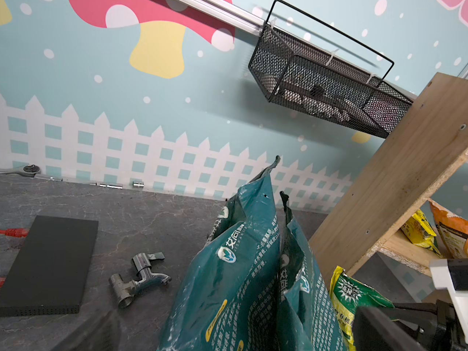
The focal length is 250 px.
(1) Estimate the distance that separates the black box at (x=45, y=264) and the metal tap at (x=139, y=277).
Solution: 144 mm.
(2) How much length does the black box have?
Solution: 158 mm.
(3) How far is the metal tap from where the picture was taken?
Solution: 441 mm.
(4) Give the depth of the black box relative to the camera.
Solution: 382 mm.
